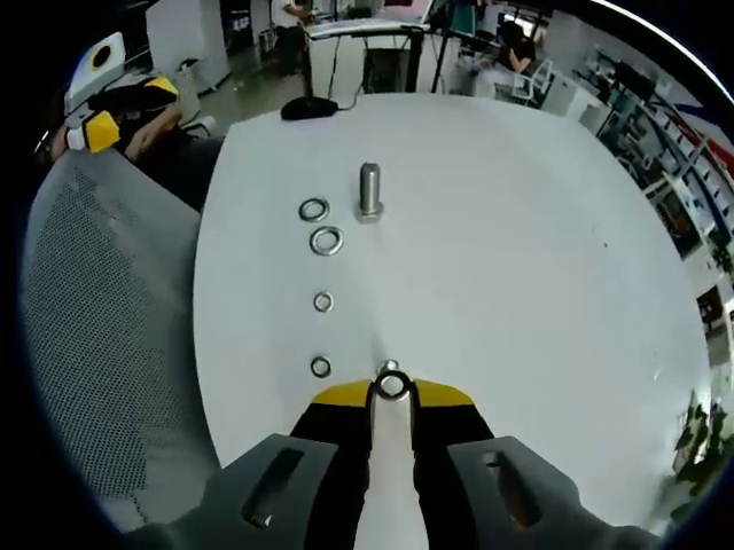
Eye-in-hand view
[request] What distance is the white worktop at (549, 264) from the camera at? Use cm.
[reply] 26
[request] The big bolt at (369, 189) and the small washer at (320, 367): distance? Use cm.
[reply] 17
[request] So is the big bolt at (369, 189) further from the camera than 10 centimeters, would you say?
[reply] yes
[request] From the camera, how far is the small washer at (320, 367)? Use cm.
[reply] 19
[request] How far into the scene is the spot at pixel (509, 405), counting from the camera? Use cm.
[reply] 18
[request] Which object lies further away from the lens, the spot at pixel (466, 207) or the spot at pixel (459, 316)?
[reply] spot at pixel (466, 207)
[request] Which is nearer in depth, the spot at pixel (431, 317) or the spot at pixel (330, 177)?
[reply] spot at pixel (431, 317)
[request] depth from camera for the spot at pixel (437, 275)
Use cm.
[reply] 24
